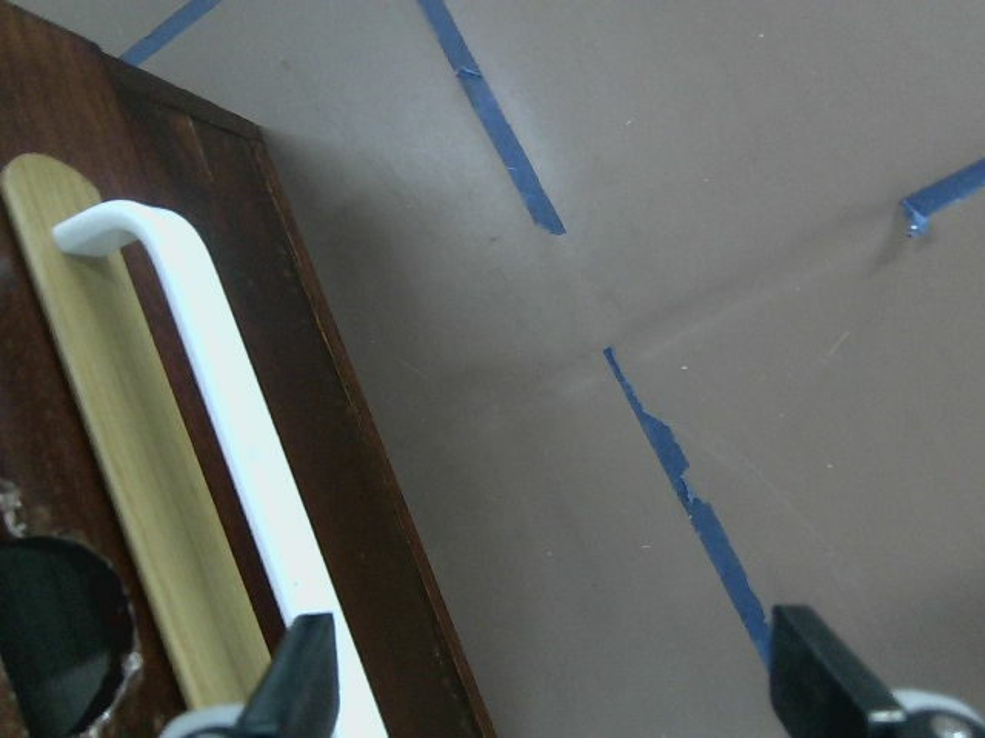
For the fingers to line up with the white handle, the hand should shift 10.4 centimeters to the left.
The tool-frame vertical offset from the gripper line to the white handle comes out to 9.0 centimeters up.
